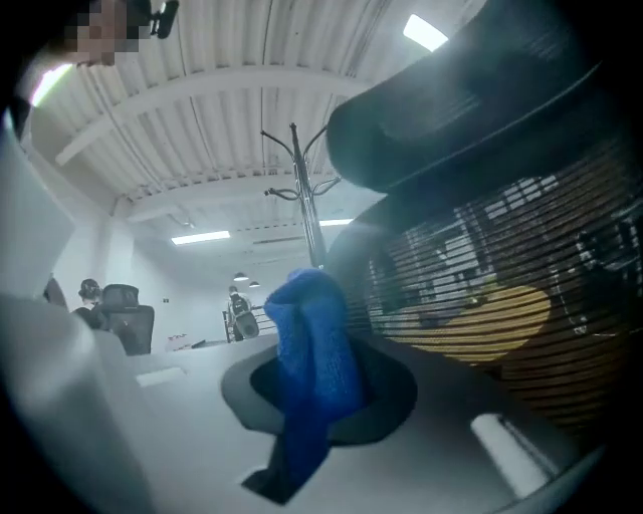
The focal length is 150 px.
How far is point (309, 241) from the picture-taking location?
1.651 ft

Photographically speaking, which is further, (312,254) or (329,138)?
(312,254)

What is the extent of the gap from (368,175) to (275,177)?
260.8 centimetres

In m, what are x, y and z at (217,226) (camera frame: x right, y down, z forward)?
(-2.581, -0.687, 3.262)

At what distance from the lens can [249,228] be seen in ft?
12.557

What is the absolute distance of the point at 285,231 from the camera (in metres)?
4.259

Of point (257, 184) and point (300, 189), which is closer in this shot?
point (300, 189)

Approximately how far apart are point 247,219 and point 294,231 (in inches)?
54.70

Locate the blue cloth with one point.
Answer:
(313, 351)

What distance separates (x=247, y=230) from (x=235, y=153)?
250.8cm

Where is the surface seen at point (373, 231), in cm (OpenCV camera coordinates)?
(4.9, -2.2, 14.1)

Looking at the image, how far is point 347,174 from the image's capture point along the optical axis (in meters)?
0.121

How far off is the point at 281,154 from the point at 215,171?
1.050 m

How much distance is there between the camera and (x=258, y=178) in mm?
2206

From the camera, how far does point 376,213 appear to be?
5.30 inches

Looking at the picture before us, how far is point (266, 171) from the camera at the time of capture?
2.152m

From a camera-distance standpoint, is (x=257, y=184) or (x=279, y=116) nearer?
(x=279, y=116)

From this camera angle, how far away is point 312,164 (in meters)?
2.240
